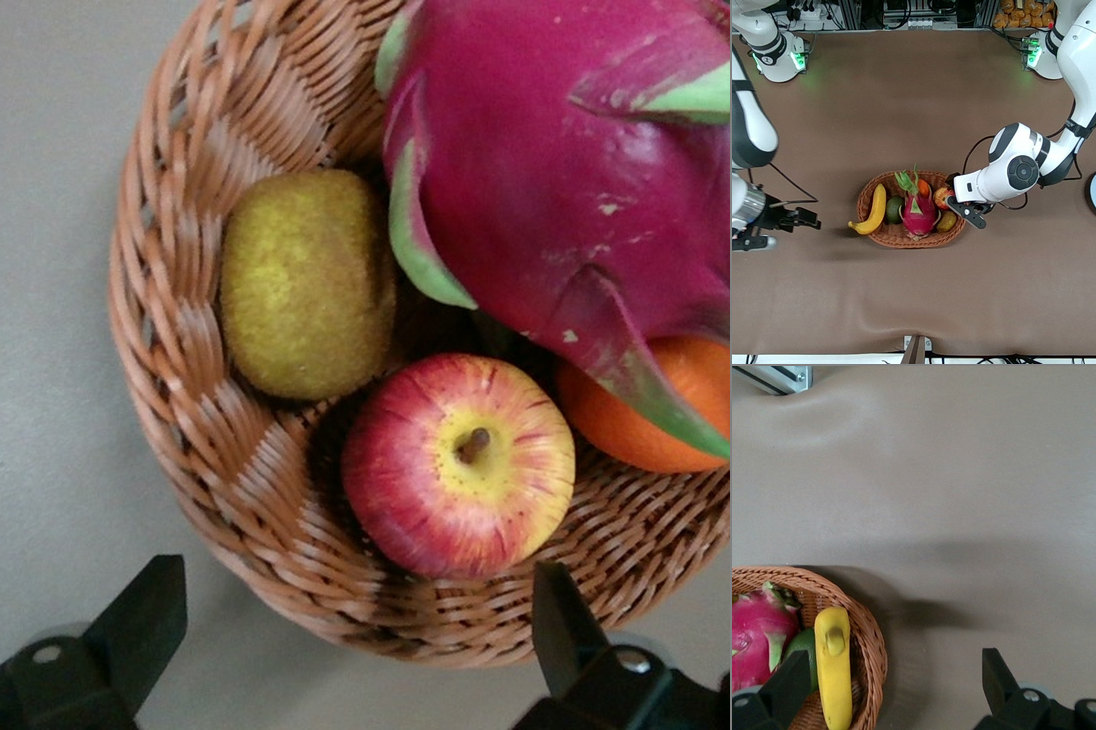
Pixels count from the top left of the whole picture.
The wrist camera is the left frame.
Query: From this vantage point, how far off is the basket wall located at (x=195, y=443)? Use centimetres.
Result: 15.7 cm
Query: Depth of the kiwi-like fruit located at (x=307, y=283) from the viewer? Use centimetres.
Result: 15.8 cm
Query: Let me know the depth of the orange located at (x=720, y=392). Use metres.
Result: 0.183 m
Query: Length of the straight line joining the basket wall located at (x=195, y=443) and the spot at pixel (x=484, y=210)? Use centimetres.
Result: 9.6 cm
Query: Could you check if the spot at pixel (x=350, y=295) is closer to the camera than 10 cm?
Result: no
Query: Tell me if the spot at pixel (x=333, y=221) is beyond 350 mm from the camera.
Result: no
